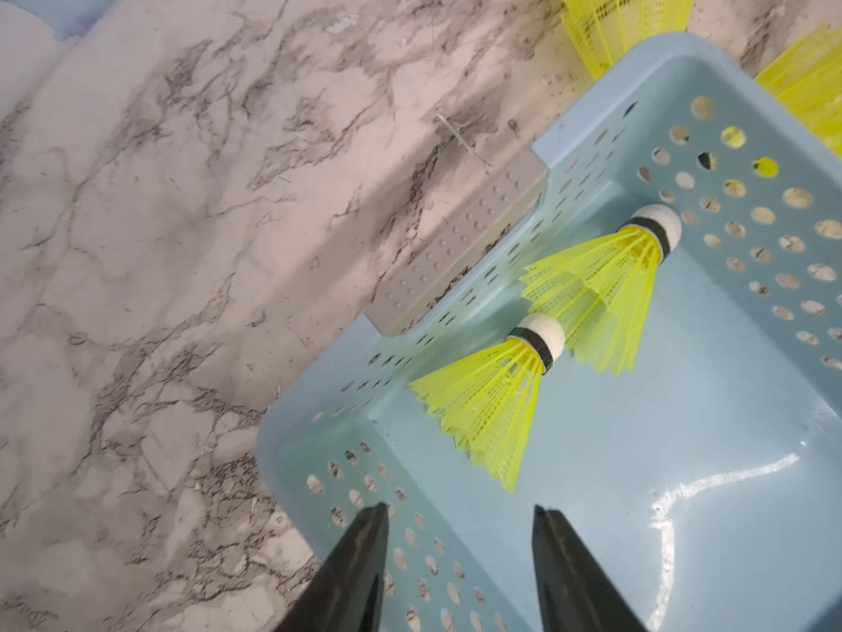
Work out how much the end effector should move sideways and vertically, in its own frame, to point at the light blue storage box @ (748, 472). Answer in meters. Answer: The alignment correction needed for the light blue storage box @ (748, 472) in the gripper frame is 0.152 m right and 0.060 m down.
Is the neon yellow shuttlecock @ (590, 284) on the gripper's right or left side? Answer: The neon yellow shuttlecock @ (590, 284) lies to the gripper's right.
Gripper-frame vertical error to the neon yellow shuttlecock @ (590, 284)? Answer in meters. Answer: The TCP, moving up or down in the end effector's frame to center on the neon yellow shuttlecock @ (590, 284), needs to go 0.032 m up.
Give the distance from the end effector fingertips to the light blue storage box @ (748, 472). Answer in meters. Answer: The gap between the jaw tips and the light blue storage box @ (748, 472) is about 0.177 m.
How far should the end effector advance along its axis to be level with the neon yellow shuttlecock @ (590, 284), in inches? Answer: For the fingertips to be even with the neon yellow shuttlecock @ (590, 284), the arm must advance 3.2 in.
